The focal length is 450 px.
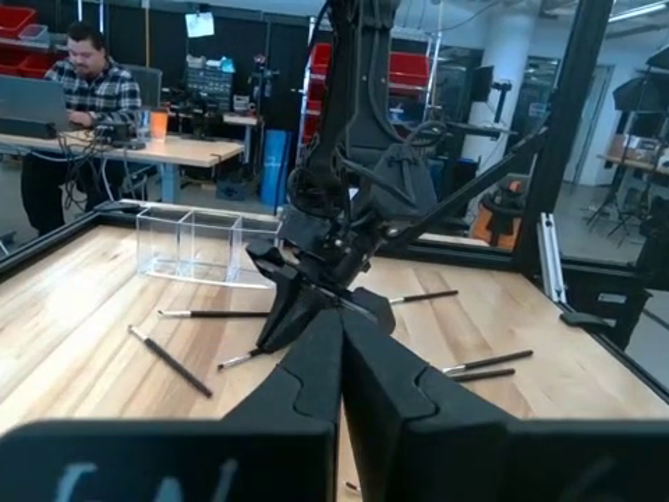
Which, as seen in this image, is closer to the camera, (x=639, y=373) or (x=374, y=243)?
(x=374, y=243)

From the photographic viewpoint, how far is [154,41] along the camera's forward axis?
4379 millimetres

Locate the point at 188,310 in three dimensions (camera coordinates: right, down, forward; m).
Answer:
(-0.167, 0.068, 0.504)

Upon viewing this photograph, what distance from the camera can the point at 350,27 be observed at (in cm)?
52.2

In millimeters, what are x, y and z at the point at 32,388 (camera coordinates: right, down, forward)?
(-246, 112, 346)

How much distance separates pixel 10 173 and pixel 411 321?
133.95 inches

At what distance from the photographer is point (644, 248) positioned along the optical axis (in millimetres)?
831

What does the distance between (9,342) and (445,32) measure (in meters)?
4.419

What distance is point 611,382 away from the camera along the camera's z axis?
493mm

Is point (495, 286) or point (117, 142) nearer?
point (495, 286)

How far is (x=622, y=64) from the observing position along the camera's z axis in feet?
14.417

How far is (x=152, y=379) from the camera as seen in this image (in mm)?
380

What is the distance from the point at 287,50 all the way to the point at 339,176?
431.1 cm

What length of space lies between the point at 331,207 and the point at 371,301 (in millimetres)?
108

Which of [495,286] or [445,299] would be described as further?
[495,286]

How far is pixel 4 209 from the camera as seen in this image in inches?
111.04

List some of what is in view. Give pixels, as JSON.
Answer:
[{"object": "clear box", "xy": [188, 240]}]

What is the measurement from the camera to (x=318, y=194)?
0.490 meters
